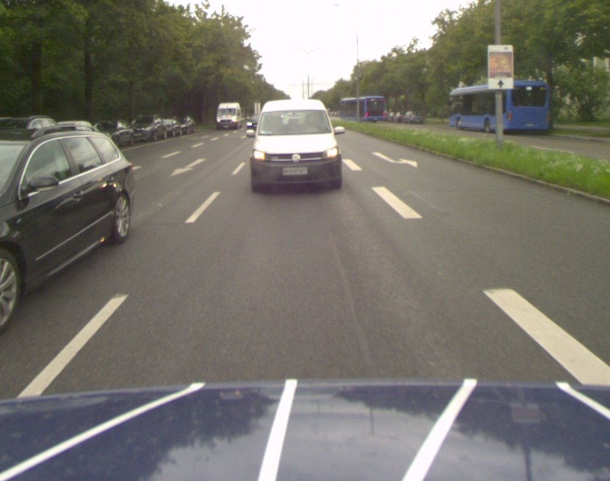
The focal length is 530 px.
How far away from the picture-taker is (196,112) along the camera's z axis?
7452 centimetres

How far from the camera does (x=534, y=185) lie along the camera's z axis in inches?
400

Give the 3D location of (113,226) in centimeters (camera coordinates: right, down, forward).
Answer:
(-223, -18, 629)

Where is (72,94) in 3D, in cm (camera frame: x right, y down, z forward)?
(-1622, -1006, 3544)

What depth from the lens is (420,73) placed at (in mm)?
61963

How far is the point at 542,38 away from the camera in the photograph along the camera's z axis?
89.9 ft

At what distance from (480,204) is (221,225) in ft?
14.1

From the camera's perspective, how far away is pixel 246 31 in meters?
53.3

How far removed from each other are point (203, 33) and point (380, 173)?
40.4 metres

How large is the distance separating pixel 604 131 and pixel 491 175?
24.5 meters

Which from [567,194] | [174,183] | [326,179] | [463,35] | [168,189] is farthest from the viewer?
[463,35]

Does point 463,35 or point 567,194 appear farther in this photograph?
point 463,35

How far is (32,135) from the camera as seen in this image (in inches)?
648

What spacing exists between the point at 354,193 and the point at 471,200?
7.45ft

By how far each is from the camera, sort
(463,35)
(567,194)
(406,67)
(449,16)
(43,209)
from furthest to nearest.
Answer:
1. (406,67)
2. (449,16)
3. (463,35)
4. (567,194)
5. (43,209)

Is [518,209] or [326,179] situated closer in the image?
[518,209]

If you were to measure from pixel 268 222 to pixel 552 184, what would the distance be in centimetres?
526

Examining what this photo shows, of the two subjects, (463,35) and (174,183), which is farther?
(463,35)

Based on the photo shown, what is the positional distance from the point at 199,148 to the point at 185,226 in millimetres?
17319

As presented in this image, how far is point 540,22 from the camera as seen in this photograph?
2743 centimetres

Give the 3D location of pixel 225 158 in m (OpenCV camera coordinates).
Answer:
(-2.81, -2.91, 18.68)

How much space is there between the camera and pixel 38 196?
4.98 m

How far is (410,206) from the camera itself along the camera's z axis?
9033 mm
